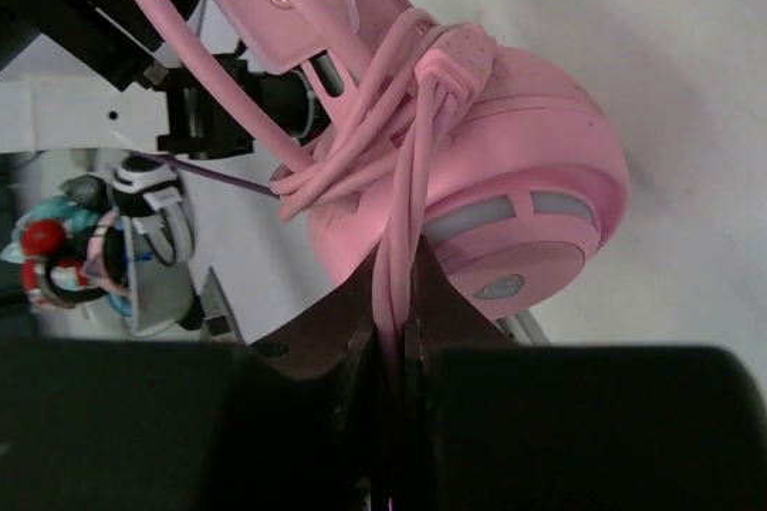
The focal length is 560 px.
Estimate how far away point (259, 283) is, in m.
0.738
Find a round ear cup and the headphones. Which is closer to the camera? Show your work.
Round ear cup: pixel (530, 178), depth ~ 15.4 cm
Headphones: pixel (145, 189), depth ~ 88.2 cm
Compare the depths: 15.4 < 88.2
Closer to the camera: round ear cup
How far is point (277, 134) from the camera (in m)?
0.150
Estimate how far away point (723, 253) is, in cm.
25.8
